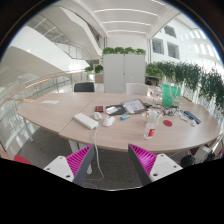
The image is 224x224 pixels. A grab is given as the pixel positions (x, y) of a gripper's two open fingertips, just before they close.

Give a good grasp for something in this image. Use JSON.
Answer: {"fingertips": [[144, 125], [156, 132]]}

